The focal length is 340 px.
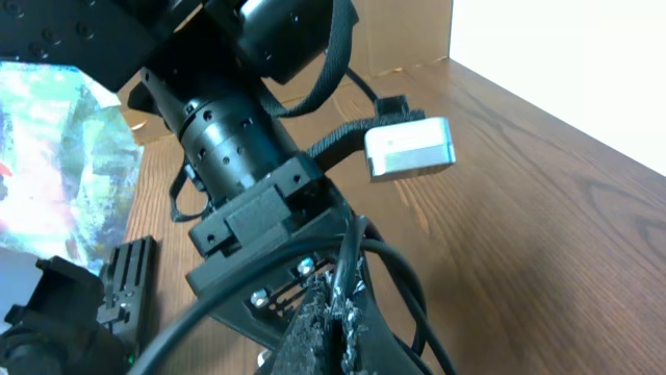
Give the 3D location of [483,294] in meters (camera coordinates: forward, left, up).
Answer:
(0.391, -0.179, -0.126)

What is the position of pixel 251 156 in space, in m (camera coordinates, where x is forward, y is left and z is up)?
(0.169, 0.039, 0.014)

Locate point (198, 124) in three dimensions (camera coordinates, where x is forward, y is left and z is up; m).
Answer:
(0.174, 0.068, 0.032)

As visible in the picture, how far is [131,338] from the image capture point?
389mm

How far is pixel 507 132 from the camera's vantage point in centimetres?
61.2

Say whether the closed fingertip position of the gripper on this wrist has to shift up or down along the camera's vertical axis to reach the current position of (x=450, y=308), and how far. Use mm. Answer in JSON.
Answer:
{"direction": "down", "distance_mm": 106}

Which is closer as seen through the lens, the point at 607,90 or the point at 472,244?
the point at 472,244

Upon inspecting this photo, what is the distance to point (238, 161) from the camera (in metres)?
0.168

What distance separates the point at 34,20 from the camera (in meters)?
0.129

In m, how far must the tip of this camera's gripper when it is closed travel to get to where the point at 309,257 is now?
0.034

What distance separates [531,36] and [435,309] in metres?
0.550

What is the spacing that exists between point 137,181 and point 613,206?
81.3 cm

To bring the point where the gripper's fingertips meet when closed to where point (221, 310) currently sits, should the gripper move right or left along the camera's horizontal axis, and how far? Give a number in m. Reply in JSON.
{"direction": "left", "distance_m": 0.040}

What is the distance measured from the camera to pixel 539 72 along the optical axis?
632mm

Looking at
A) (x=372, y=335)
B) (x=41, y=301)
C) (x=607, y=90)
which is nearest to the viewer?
(x=372, y=335)

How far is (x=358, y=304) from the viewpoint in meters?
0.078

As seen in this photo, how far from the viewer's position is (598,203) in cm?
46.1

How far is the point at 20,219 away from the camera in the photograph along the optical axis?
84.7cm

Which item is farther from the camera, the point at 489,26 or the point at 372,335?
the point at 489,26

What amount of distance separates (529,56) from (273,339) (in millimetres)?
727

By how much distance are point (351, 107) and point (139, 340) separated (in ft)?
1.937

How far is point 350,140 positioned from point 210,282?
9.5 centimetres

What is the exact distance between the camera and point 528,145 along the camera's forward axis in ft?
1.893

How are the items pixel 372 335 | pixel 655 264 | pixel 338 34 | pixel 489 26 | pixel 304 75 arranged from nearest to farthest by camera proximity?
pixel 372 335
pixel 338 34
pixel 655 264
pixel 489 26
pixel 304 75

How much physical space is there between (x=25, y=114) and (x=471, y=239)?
2.978 ft

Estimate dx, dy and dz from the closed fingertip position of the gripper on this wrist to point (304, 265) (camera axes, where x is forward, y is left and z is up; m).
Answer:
(0.032, 0.009, 0.005)

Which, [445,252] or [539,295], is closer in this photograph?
[539,295]
